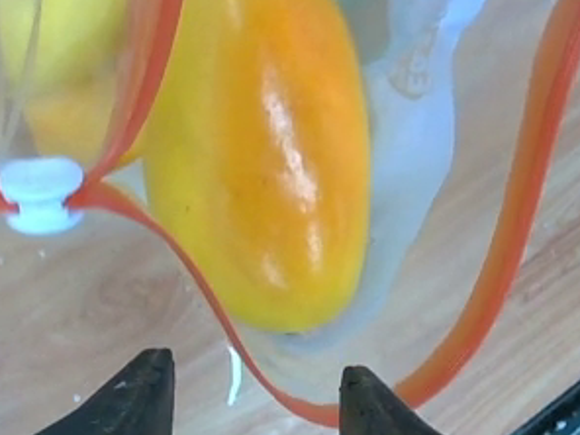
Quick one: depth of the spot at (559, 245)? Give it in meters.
about 0.409 meters

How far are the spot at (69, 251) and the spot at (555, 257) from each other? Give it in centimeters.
about 24.7 centimeters

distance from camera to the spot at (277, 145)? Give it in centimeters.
about 21.1 centimeters

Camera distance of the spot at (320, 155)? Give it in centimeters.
about 21.5 centimeters

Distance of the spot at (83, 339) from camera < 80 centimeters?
yep

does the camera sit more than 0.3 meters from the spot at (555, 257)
yep

